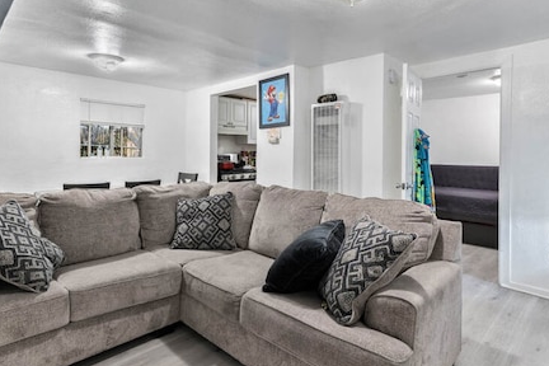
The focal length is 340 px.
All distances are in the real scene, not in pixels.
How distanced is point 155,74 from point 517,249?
4713mm

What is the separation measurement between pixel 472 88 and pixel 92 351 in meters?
5.93

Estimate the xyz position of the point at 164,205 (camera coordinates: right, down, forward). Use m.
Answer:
(-0.90, 0.17, 2.82)

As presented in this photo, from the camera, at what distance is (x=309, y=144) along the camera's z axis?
438cm

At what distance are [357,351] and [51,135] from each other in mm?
4725

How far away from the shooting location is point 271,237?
2.52 metres

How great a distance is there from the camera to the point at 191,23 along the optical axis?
9.00 ft

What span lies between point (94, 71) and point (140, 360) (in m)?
3.85

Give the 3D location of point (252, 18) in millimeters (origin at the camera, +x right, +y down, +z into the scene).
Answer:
(-176, -1323, 2606)

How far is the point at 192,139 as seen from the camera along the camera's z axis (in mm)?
5861

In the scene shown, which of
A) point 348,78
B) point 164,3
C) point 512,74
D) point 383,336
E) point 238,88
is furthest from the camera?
point 238,88

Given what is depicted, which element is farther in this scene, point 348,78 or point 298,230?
point 348,78

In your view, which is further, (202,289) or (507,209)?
(507,209)

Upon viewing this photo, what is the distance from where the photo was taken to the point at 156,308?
2.30 meters

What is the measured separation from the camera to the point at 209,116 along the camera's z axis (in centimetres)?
548

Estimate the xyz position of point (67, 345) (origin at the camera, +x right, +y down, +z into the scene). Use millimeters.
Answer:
(-1132, 879, 1958)

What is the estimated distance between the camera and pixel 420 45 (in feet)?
10.5

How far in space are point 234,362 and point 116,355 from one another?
734 millimetres

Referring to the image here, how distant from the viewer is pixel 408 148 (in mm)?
3164

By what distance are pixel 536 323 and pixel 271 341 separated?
7.16 feet

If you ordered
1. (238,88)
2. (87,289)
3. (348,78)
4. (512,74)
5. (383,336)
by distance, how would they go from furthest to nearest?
(238,88)
(348,78)
(512,74)
(87,289)
(383,336)

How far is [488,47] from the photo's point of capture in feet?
10.5

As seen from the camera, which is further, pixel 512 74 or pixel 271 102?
pixel 271 102
